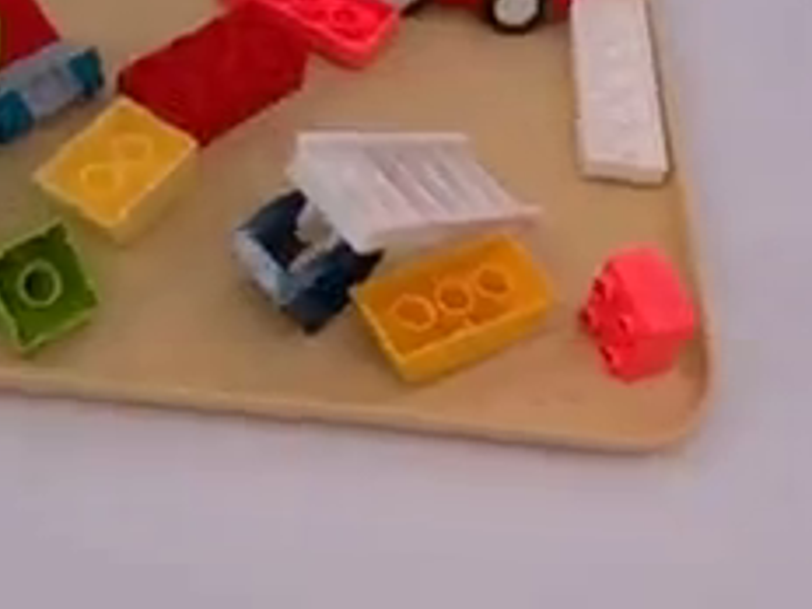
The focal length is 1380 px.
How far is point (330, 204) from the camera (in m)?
0.426
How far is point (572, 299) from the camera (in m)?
0.487
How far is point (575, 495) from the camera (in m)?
0.450
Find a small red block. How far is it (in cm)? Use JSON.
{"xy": [337, 15], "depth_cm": 52.3}
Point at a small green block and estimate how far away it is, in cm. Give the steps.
Position in the image: (43, 295)
Edge pixels: (12, 242), (59, 336)
Size in the image = √((59 - 12)² + (336 - 242)²) = 105 px
Actual size ≈ 3.2 cm
Depth = focal length · actual size / size in the image = 1380 · 3.2 / 105 = 42.1 cm
